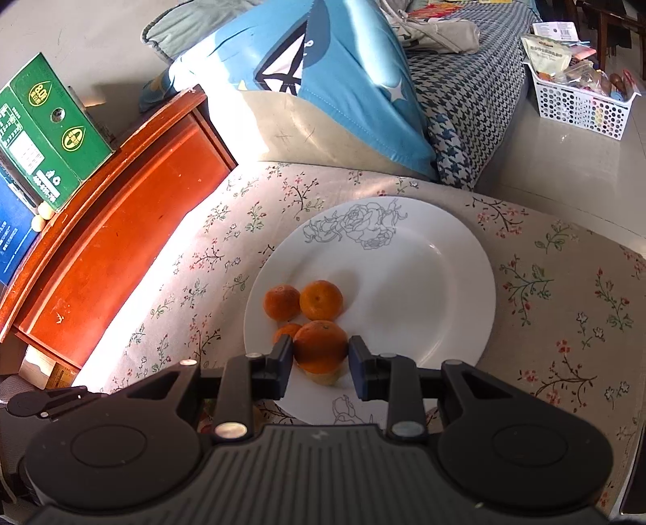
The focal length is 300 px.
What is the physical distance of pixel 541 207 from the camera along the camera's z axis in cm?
60.4

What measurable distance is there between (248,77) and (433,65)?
11.75 inches

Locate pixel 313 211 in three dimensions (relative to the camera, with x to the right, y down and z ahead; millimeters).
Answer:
(-6, -66, 325)

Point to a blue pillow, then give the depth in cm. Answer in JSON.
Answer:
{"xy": [323, 81], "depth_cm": 24.7}

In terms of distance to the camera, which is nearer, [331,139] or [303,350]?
[303,350]

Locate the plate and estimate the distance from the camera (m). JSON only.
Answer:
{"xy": [424, 291], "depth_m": 0.217}

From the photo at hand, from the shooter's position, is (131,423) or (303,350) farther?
(303,350)

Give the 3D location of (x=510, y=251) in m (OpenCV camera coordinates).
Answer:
(0.153, -0.015, 0.204)

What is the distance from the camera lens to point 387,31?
198 mm

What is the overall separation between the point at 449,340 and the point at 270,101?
0.315 meters

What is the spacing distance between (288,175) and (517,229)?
0.914 feet

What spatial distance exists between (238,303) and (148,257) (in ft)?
0.740

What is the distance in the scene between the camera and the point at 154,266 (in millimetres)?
413

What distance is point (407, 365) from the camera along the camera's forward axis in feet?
0.294

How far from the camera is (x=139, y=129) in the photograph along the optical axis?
0.331 meters

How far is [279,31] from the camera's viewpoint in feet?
0.723

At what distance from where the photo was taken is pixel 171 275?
1.239 feet

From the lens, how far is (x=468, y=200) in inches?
9.66

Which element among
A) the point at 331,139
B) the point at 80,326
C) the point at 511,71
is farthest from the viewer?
the point at 511,71
